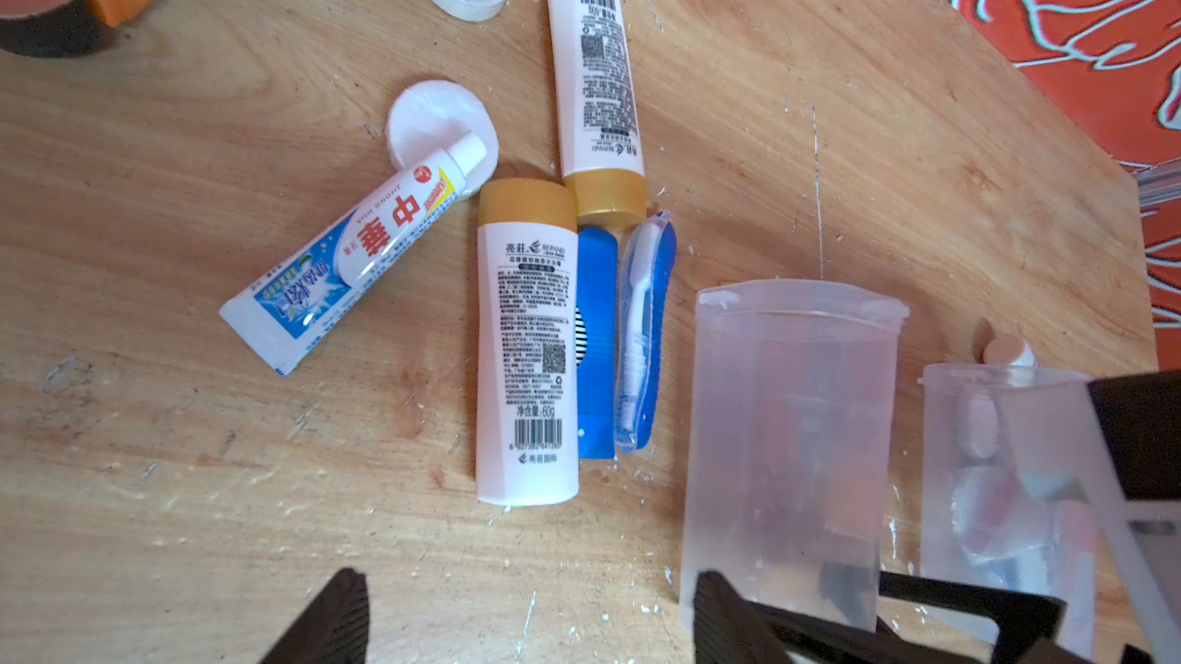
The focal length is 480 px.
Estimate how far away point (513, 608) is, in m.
0.190
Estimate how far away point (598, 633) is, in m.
0.204
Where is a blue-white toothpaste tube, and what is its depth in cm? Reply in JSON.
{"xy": [299, 298], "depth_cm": 16.3}
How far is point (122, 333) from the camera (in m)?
0.149
